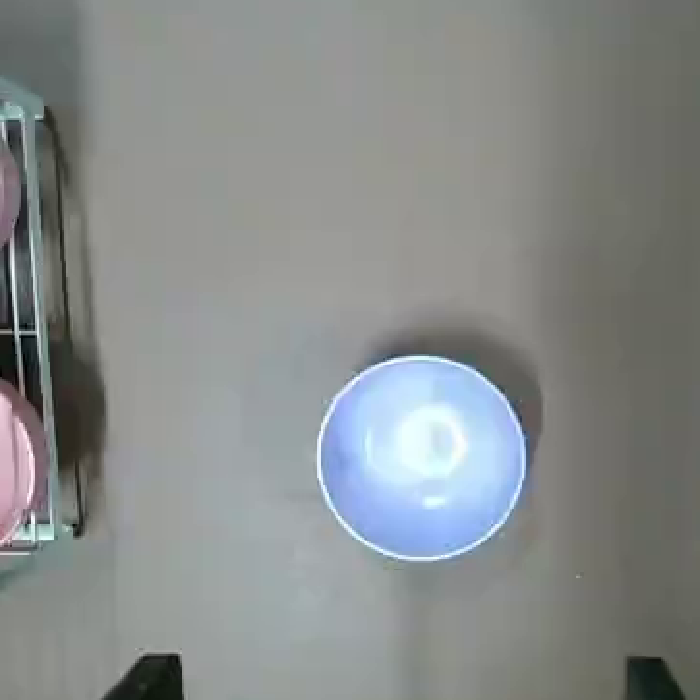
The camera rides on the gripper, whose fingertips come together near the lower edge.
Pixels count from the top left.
how far forward must the claw go to be level with the purple bowl @ [420, 459]
roughly 381 millimetres
